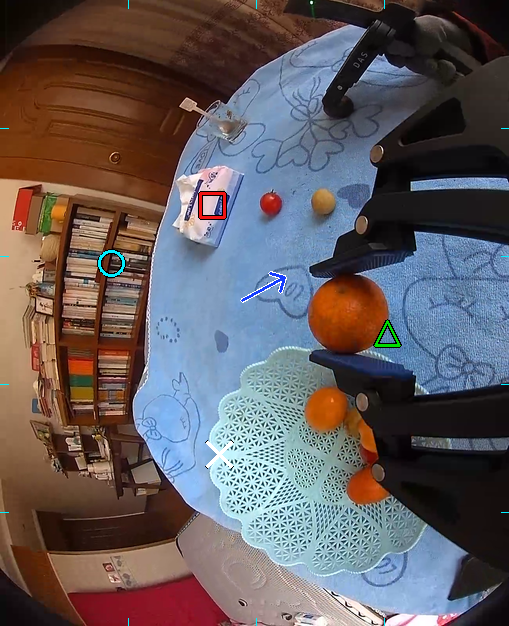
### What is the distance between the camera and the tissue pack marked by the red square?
Roughly 32.9 cm from the viewpoint.

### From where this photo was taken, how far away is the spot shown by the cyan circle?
Depth: 110.9 cm.

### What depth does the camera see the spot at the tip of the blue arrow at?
Roughly 26.5 cm.

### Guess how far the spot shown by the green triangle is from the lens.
Somewhere near 17.8 cm.

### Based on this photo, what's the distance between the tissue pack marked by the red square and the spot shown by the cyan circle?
Straight line: 106.8 cm.

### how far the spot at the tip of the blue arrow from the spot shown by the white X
They're about 20.3 cm apart.

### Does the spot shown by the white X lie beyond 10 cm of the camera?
Yes

